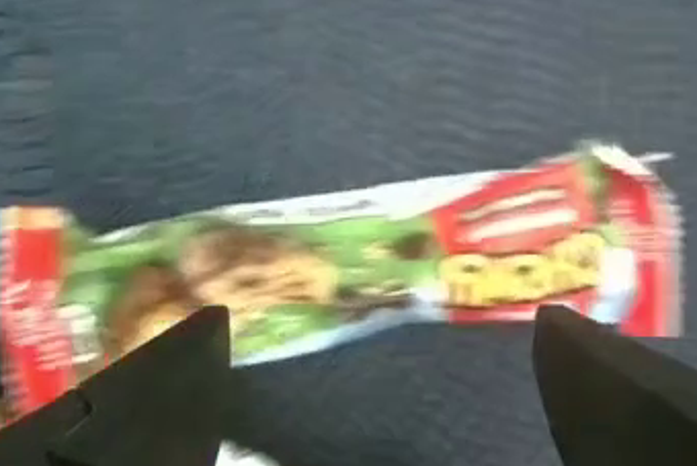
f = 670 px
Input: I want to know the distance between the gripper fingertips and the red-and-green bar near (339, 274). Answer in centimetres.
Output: 2.1
